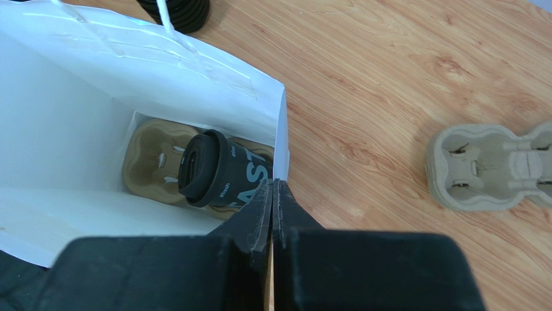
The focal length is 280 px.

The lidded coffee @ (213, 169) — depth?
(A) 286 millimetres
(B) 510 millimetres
A
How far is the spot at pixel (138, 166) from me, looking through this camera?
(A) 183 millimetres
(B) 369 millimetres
B
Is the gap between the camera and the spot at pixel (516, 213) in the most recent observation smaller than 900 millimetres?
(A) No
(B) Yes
B
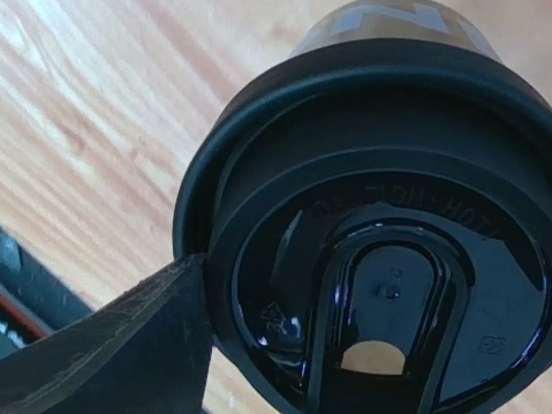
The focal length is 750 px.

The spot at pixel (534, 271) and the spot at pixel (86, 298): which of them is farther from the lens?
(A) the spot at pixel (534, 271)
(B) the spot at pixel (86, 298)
B
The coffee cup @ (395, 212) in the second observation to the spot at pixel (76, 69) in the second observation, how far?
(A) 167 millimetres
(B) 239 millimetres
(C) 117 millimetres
B
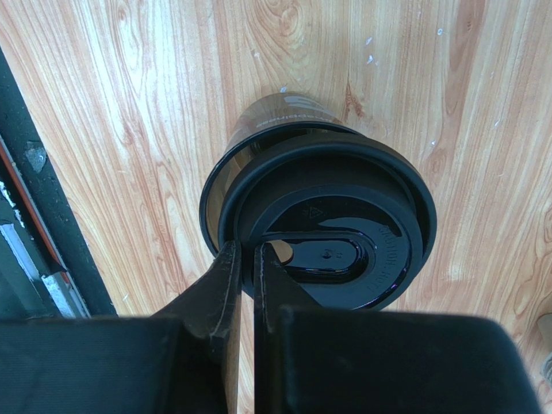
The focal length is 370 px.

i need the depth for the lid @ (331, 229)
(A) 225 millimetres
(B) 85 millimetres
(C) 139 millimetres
C
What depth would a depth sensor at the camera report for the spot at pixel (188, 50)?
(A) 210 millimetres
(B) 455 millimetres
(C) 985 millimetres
A
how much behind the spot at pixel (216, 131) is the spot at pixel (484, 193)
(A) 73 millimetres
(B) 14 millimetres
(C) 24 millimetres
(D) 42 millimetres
D
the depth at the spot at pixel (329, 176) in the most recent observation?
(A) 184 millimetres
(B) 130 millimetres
B
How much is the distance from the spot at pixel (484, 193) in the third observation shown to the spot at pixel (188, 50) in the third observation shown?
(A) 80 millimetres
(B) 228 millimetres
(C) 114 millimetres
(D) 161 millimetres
B
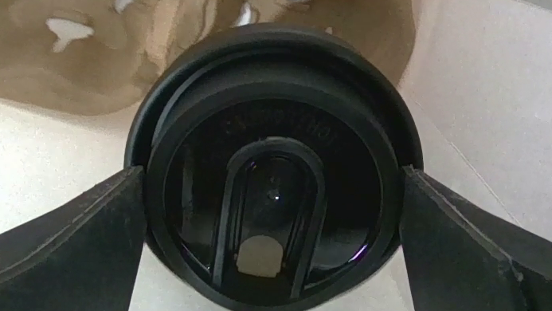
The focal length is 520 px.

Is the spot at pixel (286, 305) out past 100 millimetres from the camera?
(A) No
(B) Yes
B
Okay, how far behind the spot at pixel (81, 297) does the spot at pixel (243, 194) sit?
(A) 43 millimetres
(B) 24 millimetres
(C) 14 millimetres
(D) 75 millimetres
A
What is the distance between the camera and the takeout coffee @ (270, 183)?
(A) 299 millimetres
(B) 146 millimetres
B
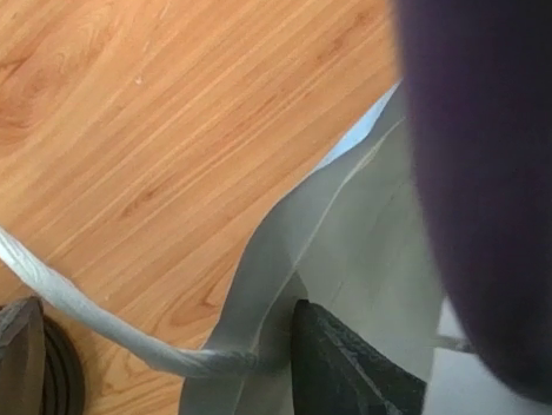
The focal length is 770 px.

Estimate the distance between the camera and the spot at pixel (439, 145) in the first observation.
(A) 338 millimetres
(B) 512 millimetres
A
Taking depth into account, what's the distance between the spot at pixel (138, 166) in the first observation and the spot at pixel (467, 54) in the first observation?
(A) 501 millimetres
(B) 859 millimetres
A
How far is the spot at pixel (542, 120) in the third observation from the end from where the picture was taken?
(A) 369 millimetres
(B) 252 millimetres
B
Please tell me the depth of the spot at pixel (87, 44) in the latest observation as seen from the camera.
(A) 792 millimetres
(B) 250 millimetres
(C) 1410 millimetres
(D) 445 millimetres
D
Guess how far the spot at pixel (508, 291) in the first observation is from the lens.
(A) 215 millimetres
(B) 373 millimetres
B
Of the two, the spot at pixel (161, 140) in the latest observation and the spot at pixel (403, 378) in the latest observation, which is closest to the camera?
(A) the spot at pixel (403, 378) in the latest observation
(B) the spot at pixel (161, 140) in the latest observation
A
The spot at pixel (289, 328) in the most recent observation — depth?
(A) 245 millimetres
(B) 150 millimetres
B
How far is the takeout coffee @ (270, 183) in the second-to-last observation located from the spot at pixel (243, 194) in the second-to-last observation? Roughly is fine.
8 millimetres.
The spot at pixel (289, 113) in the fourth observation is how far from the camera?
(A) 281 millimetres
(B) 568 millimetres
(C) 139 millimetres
C
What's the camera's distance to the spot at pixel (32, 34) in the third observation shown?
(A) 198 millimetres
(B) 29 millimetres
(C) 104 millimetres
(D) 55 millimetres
A
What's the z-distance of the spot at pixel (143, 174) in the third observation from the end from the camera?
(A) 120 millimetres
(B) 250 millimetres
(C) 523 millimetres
B
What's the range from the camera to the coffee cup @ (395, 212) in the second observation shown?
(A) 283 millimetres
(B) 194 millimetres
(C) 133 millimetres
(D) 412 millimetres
C
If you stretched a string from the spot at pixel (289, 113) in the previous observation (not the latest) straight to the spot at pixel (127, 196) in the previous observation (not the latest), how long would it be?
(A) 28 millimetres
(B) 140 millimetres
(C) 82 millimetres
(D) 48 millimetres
D
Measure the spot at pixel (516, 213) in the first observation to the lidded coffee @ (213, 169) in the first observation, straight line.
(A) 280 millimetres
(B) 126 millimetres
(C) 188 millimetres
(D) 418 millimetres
D
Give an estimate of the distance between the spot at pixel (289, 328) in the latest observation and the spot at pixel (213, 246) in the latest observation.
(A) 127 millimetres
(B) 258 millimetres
B
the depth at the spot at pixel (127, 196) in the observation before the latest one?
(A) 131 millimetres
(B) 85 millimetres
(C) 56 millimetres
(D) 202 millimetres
A
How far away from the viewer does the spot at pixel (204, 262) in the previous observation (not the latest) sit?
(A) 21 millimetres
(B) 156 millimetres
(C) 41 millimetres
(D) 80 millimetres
B
